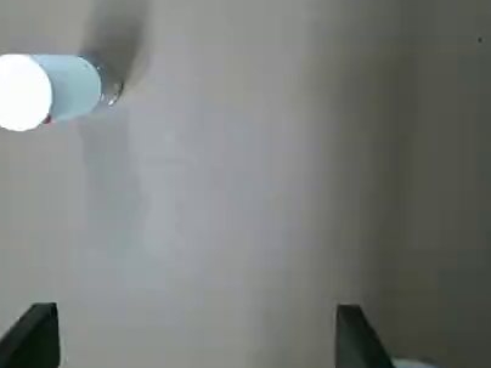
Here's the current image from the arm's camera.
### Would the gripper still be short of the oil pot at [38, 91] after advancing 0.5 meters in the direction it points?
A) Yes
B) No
B

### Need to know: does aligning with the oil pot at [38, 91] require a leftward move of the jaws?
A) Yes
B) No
A

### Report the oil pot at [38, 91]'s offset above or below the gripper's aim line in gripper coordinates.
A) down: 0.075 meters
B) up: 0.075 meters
B

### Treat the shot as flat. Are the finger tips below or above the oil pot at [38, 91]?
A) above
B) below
B

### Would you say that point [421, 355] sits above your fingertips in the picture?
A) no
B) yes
A

